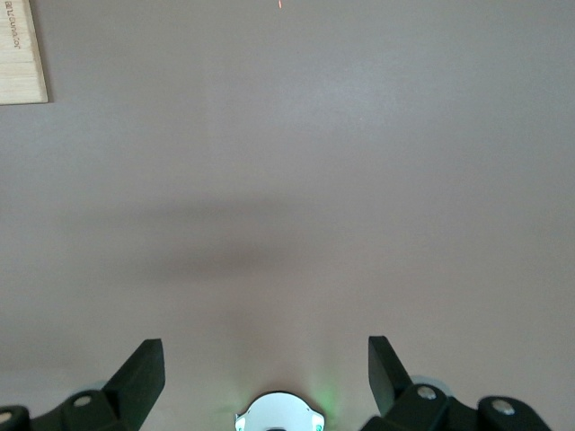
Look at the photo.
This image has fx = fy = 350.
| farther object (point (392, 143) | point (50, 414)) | Point (392, 143). |
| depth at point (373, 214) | 0.64 m. |
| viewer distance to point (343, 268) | 0.67 m. |
